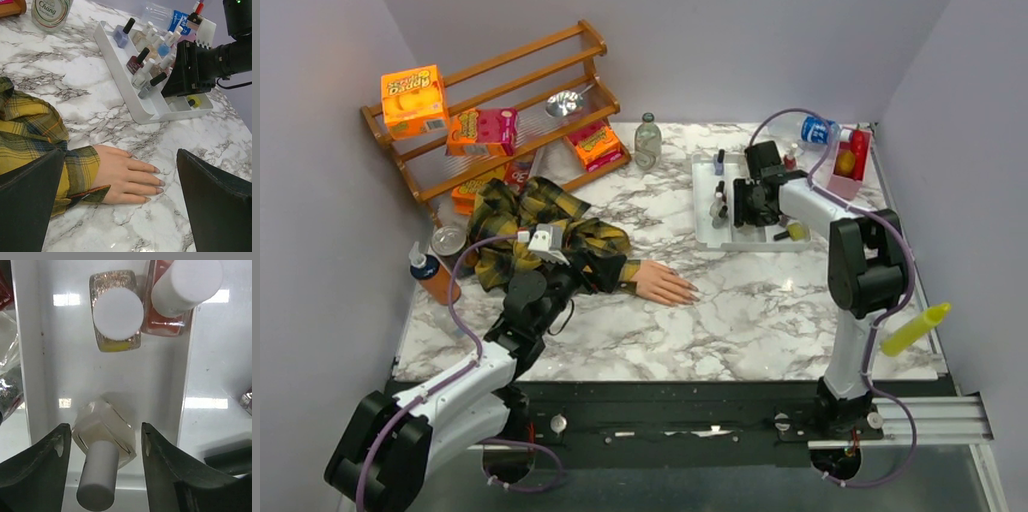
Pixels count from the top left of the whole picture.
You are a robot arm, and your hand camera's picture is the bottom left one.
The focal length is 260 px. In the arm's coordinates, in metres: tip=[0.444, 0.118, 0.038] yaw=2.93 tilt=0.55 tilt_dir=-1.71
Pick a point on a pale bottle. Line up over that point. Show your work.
Pale bottle: pixel (105, 446)
Where the gripper would land: (105, 428)
Offset right in the picture ≈ 0.002 m
Offset up in the picture ≈ 0.000 m
Picture right, in the arm's axes = (cos(yaw), sin(yaw)) = (cos(2.93), sin(2.93)) = (-0.978, 0.210)
Picture up, in the arm's axes = (-sin(yaw), cos(yaw)) = (-0.210, -0.978)
Move = offset right × picture right + offset up × picture up = 0.002 × (-0.978, 0.210) + 0.000 × (-0.210, -0.978) = (-0.002, 0.000) m
Goal = tip + move = (0.444, 0.118) + (-0.002, 0.000) = (0.442, 0.118) m
Length of the move = √((-0.002)² + 0.000²) = 0.002 m
Already lined up (within 0.02 m)? 0.002 < 0.02, so yes
